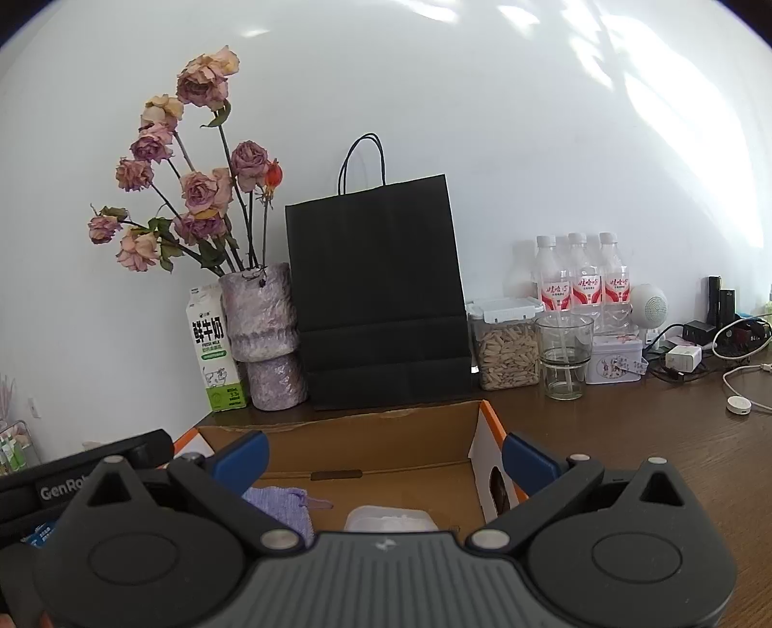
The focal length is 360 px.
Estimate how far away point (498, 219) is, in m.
0.563
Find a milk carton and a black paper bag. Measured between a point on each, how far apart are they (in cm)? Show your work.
Milk carton: at (218, 369), depth ≈ 60.3 cm
Black paper bag: at (374, 260), depth ≈ 51.0 cm
Gap across the image ≈ 33.2 cm
Depth gap = 60.3 - 51.0 = 9.3 cm
Total distance = √(gap across the image² + depth gap²) = √(33.2² + 9.3²) = 34.5 cm
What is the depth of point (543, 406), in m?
0.456
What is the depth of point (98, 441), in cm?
86.0
